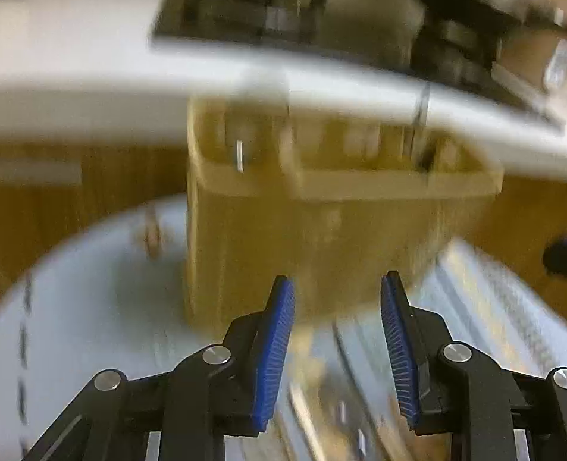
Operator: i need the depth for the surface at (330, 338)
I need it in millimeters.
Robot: 269 mm.
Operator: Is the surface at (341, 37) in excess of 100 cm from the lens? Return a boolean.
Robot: False
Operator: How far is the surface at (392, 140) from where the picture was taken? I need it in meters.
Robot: 0.236 m.
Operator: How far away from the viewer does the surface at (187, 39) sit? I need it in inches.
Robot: 12.8 in.
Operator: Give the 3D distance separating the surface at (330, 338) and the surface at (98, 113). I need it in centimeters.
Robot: 25.1 cm.
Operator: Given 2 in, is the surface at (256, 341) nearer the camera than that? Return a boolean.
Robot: False
